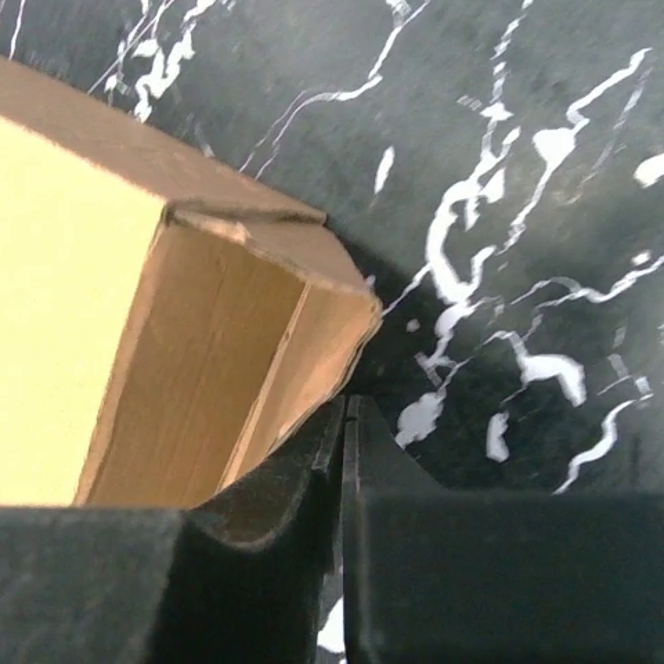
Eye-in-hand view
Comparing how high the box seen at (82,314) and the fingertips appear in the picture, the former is higher.
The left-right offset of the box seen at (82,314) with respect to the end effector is 4 cm left.
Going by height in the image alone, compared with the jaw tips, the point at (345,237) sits higher.
